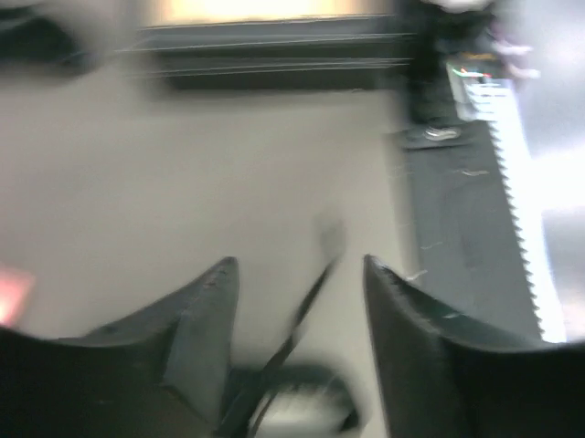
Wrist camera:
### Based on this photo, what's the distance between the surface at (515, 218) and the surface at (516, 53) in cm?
19.4cm

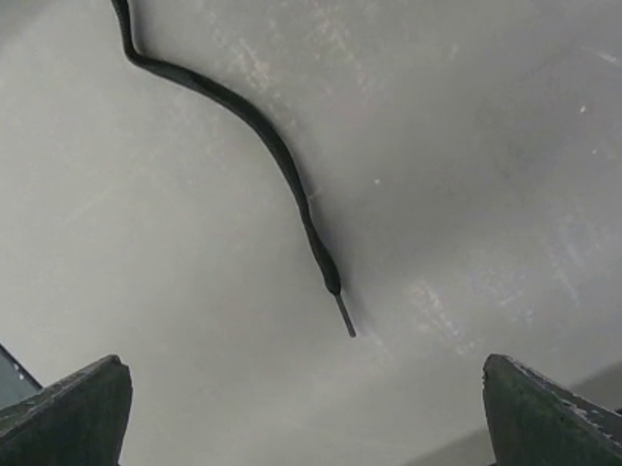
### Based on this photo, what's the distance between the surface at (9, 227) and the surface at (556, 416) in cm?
23.7cm

